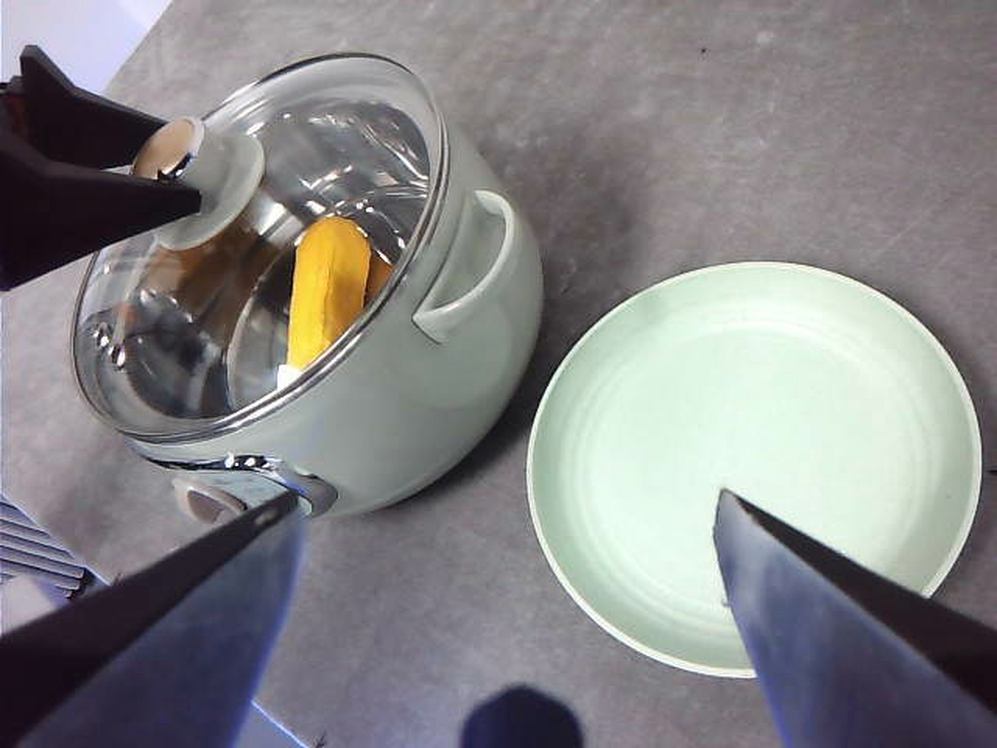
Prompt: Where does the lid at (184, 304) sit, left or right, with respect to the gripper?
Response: Left

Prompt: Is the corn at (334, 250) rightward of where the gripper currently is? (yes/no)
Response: No

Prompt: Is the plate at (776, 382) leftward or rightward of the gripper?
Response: Right

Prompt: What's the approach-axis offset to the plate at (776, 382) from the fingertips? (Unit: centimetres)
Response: 20.9 centimetres

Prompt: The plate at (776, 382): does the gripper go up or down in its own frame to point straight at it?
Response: Down

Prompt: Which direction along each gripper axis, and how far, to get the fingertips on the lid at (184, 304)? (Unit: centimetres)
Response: Left by 20.0 centimetres, down by 4.6 centimetres and forward by 30.5 centimetres

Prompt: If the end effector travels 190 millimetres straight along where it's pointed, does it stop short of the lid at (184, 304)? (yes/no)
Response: Yes

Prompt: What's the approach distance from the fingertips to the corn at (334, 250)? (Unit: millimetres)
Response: 296 millimetres

